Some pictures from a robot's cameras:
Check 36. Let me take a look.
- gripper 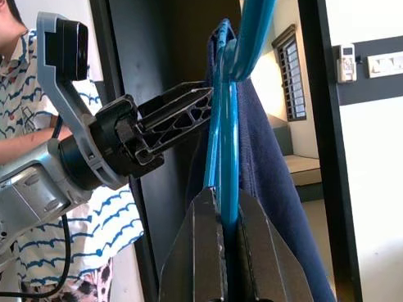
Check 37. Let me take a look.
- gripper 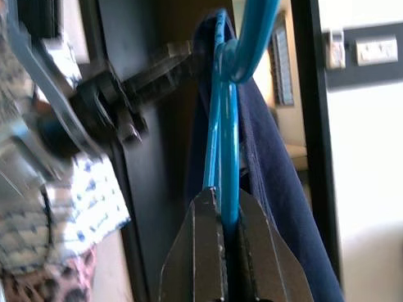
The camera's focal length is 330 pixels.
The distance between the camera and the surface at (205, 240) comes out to 7.3cm.
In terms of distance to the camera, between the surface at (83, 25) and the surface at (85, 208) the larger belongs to the surface at (83, 25).
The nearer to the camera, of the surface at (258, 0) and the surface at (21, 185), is the surface at (258, 0).
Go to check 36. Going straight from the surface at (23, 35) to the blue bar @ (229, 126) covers 100.8cm.
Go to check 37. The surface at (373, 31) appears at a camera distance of 116.7cm.
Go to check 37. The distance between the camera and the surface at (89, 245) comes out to 80.9cm.
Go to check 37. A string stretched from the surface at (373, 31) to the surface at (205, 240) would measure 132.1cm.
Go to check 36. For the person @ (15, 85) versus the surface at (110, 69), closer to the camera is the person @ (15, 85).
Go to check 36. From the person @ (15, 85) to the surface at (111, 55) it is 34.0cm.
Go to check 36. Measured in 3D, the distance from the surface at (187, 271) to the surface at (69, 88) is 22.9cm.
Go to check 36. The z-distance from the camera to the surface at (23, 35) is 90.5cm.
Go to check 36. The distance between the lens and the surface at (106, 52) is 110.3cm.
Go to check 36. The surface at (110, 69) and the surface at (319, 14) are 73.7cm apart.
